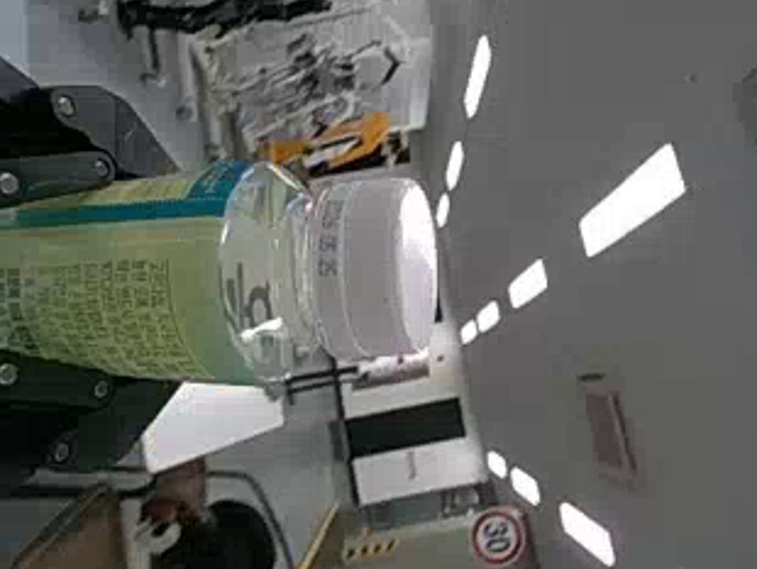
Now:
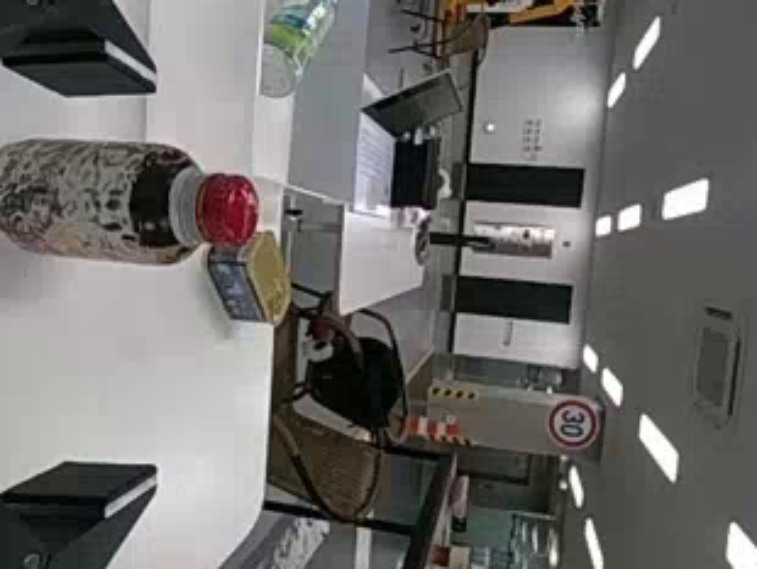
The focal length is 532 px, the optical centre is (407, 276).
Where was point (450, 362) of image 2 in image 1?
[360, 516]
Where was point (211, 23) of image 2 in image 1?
out of view
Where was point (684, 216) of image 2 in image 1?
[533, 298]
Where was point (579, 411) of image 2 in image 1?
[500, 521]
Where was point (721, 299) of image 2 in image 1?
[593, 365]
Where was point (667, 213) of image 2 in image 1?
[517, 301]
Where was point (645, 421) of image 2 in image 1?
[567, 509]
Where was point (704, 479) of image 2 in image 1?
[639, 549]
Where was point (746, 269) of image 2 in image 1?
[597, 329]
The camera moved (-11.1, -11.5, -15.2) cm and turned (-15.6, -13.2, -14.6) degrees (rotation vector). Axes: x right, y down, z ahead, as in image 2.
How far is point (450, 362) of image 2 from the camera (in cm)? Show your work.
In image 1: (360, 516)
Lens distortion: small
Corrected for the turn = (360, 516) rotated by (15.6, 13.2, 14.6) degrees = (445, 355)
Disparity in y = 355 - 362 = -7 px, too small to triangulate
Estimated depth ≈ 816.4 cm
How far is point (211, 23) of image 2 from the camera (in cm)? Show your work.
In image 1: out of view, so can't triangulate
Estimated depth ≈ 39.7 cm
